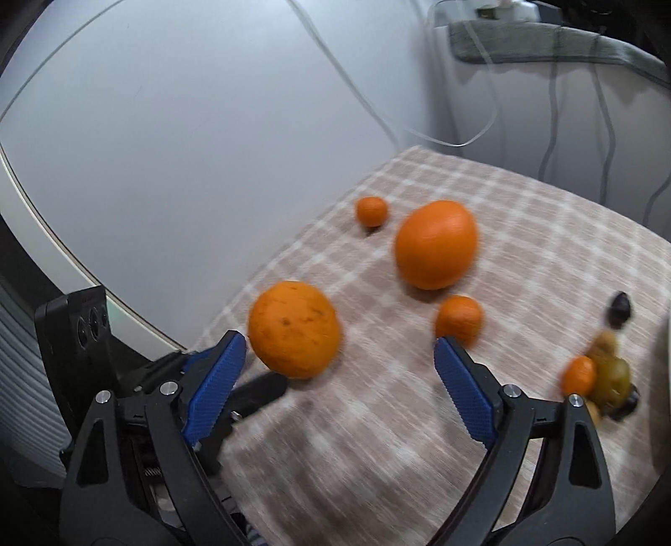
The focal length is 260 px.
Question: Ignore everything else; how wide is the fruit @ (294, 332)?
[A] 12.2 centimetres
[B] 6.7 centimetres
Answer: B

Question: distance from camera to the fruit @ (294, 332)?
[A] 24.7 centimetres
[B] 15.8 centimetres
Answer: B

